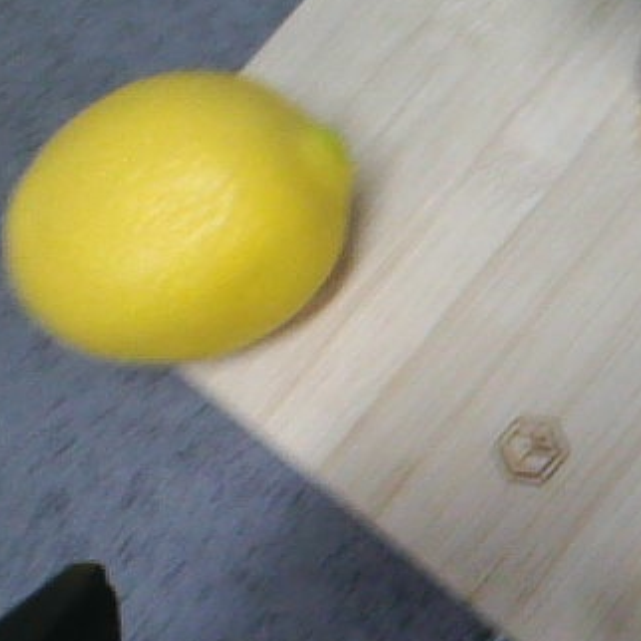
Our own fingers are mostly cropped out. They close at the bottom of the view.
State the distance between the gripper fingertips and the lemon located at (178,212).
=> 0.124 m.
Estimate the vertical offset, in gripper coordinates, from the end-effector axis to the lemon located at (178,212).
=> Up 0.028 m.
